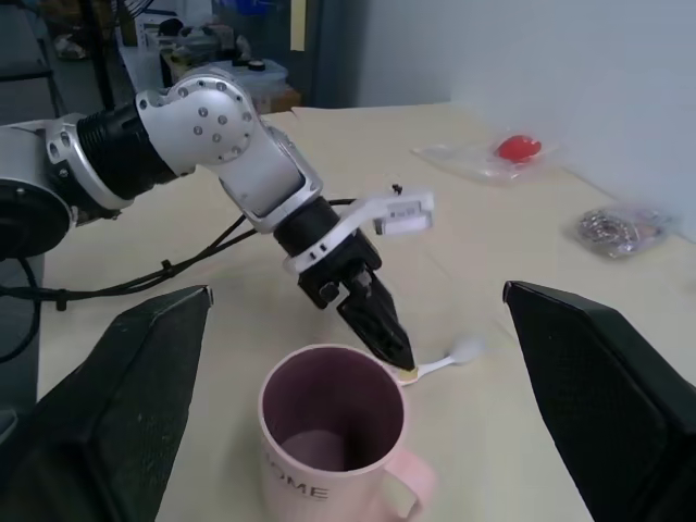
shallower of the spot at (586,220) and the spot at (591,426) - The spot at (591,426)
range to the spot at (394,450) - 208 mm
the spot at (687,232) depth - 618 mm
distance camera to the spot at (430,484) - 222 mm
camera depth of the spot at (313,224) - 304 mm
